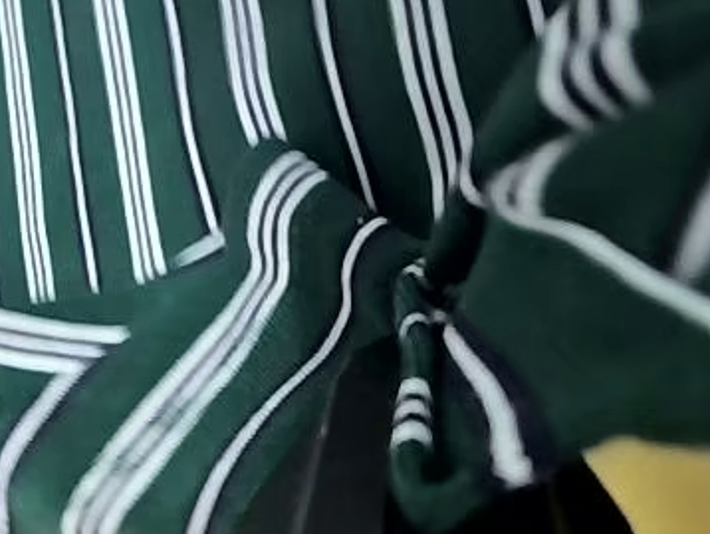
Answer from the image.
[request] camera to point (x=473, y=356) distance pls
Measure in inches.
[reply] I'd say 2.9in.
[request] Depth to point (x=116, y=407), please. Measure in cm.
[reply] It's 12.3cm away.
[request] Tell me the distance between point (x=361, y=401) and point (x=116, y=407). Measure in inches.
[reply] Looks like 2.8in.
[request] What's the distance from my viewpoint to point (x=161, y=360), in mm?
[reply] Depth: 121mm.
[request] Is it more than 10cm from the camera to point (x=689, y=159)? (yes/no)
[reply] No.
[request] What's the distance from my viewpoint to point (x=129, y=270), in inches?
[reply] I'd say 5.5in.
